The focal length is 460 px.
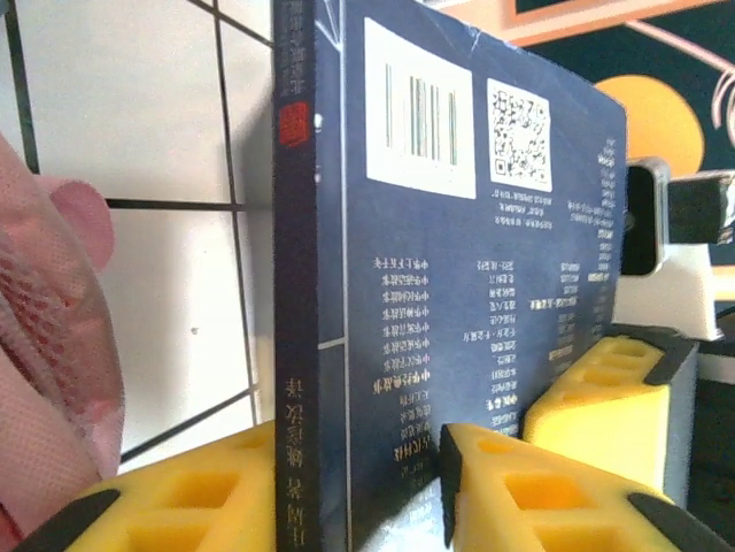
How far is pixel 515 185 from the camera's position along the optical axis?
111 millimetres

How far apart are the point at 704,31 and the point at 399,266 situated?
666mm

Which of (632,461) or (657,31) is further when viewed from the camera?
(657,31)

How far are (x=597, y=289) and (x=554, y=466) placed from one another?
0.09 m

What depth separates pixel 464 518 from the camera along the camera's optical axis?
7.5 centimetres

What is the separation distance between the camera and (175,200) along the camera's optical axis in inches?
8.09

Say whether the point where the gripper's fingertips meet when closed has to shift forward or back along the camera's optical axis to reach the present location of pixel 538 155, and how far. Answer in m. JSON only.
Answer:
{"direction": "forward", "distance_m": 0.024}

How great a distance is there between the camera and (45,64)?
0.15 metres

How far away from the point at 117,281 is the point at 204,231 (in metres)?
0.05

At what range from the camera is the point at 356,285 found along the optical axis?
0.239ft

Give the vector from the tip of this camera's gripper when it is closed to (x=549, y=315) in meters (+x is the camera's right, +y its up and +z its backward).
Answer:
(0.048, 0.024, -0.029)

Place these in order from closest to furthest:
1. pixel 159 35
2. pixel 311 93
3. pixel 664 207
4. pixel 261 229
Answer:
pixel 311 93
pixel 664 207
pixel 159 35
pixel 261 229

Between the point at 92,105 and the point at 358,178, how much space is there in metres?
0.15

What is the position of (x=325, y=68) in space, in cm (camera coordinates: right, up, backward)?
(-0.6, 3.0, -6.6)

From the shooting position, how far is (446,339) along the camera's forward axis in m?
0.09

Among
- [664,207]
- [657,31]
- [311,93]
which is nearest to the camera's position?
[311,93]

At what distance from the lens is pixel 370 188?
76 millimetres

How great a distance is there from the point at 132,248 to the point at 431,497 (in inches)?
6.07

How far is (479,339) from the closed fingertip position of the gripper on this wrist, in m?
0.03

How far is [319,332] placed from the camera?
6.5cm

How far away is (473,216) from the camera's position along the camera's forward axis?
10.0cm

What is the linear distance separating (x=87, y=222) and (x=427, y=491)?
14.3 centimetres

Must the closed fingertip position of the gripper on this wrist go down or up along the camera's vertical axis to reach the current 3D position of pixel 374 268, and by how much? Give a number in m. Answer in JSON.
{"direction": "up", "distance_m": 0.036}

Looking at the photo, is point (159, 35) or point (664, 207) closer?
point (664, 207)

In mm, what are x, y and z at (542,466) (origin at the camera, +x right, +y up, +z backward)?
(28, -30, -72)

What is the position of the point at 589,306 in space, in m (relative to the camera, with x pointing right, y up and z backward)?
(0.070, -0.009, -0.141)

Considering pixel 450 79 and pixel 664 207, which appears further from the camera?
pixel 664 207
